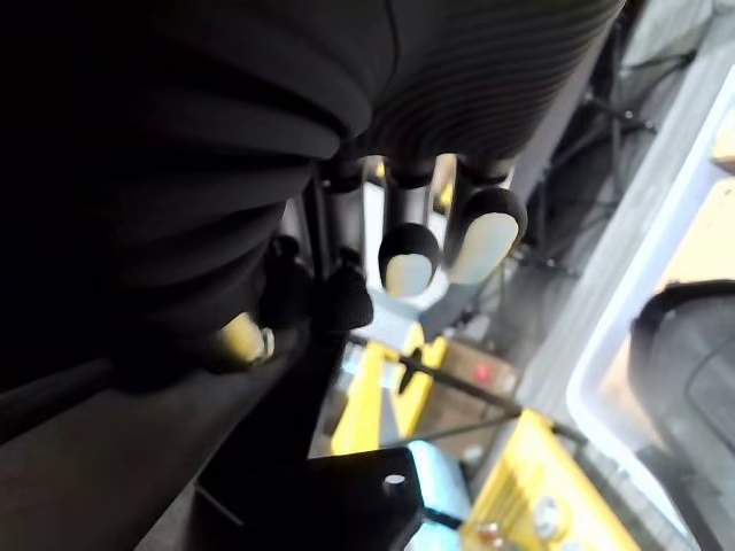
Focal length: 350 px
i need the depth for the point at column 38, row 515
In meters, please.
0.057 m.
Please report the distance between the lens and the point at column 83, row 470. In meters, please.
0.065 m.
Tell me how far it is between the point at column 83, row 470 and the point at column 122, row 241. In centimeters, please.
4.4 cm.
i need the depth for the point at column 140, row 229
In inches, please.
2.4 in.
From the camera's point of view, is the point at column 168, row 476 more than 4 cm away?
Yes.
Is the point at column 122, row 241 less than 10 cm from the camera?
Yes.
